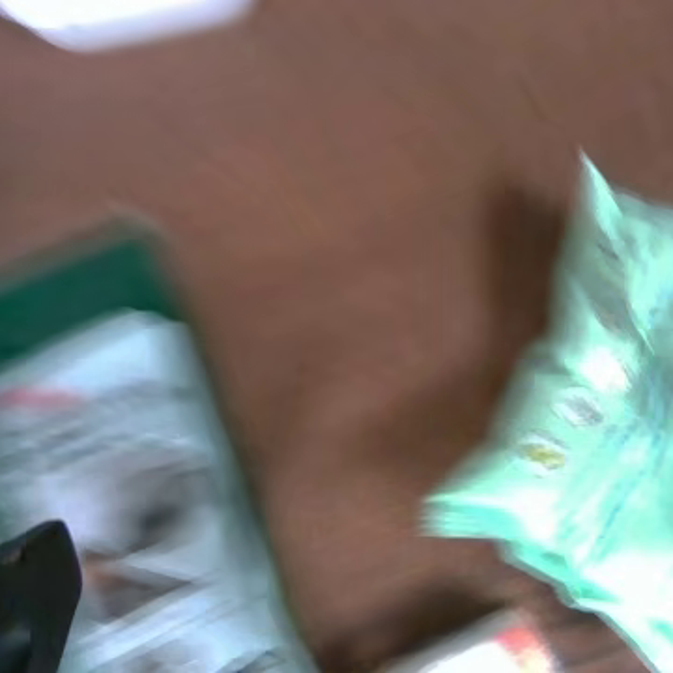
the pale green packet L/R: right
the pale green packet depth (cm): 16.2
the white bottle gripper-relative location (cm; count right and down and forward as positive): (-10.9, -7.6, 20.0)
